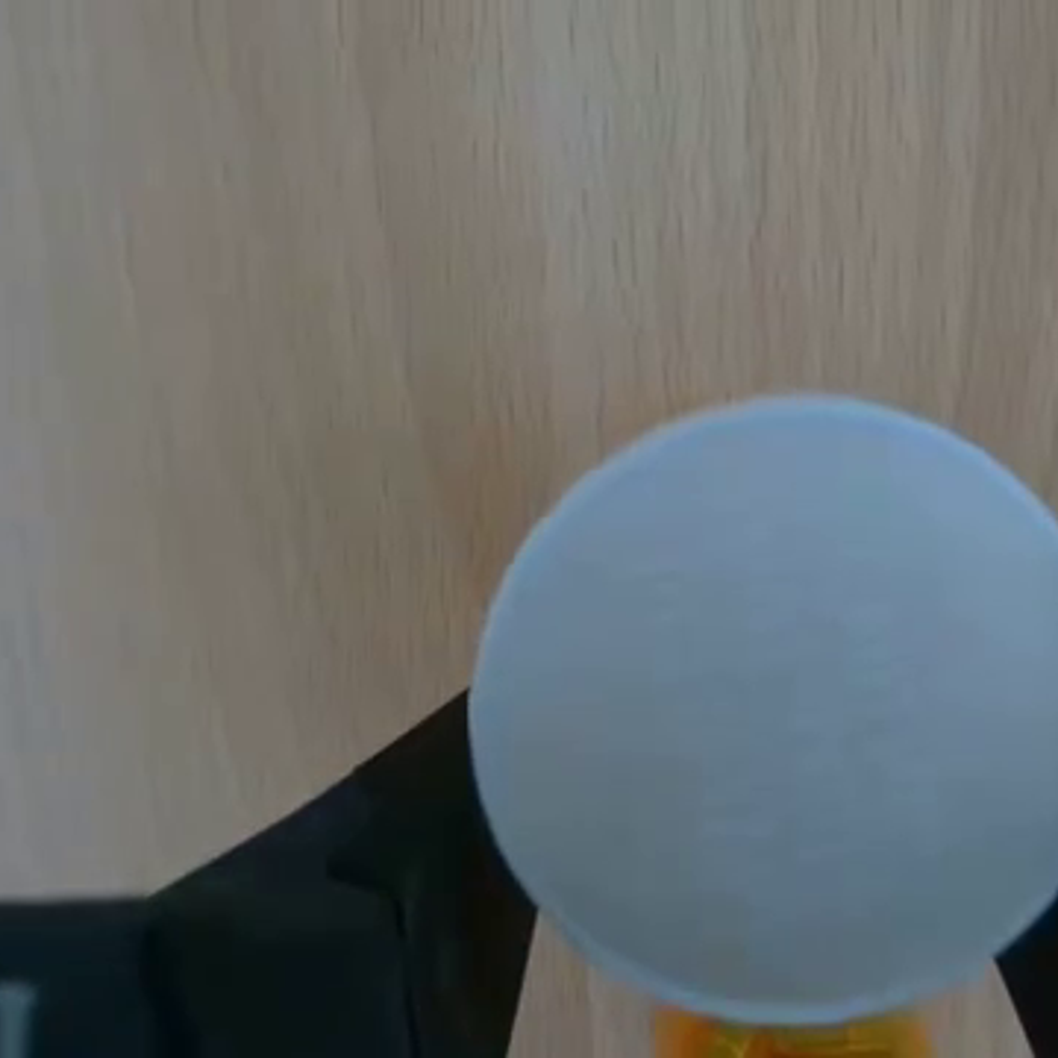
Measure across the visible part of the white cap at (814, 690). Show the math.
Actual size ~ 4.6 cm
Edge pixels: (569, 936), (1022, 483)
Apparent size = sqrt((1022 - 569)**2 + (936 - 483)**2) = 641 px
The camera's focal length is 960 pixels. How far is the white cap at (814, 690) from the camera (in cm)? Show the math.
Distance = focal length * actual size / apparent size = 960 * 4.6 / 641 = 6.9 cm
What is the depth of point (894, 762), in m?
0.068
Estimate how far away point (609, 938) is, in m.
0.069
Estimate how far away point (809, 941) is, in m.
0.069
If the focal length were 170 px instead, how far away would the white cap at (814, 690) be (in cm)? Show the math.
Distance = focal length * actual size / apparent size = 170 * 4.6 / 641 = 1.2 cm
